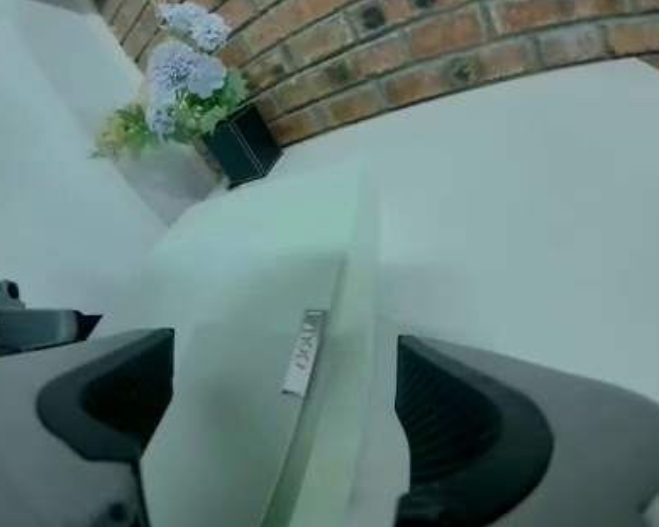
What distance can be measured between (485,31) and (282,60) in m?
0.314

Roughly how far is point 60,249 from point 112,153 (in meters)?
0.239

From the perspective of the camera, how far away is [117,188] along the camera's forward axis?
0.410m

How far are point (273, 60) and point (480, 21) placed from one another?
323mm

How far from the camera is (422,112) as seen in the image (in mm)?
331

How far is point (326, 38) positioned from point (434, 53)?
163 mm

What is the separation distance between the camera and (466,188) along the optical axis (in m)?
0.223

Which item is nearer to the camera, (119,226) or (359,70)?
(359,70)

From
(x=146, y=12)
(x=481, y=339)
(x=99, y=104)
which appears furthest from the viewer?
(x=99, y=104)

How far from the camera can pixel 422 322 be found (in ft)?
0.588

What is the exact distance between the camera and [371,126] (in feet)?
1.218

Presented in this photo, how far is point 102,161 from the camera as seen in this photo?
37.2 centimetres

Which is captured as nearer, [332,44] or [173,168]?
[332,44]

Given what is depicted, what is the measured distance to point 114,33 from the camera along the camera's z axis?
30.2 cm

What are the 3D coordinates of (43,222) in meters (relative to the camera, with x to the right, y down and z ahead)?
(-0.530, -0.046, 0.298)

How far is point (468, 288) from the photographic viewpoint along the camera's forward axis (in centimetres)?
17.8

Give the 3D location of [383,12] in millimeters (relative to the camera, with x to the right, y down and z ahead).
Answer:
(92, -332, 249)

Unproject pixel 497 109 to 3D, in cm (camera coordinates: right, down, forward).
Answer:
(21.7, -17.7, 26.1)

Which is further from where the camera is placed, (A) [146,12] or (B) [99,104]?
(B) [99,104]

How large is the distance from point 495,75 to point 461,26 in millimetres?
85

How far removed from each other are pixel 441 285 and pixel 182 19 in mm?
378

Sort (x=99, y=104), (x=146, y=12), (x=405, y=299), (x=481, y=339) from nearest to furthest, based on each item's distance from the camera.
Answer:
(x=481, y=339), (x=405, y=299), (x=146, y=12), (x=99, y=104)

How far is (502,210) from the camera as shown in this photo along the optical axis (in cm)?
19.4
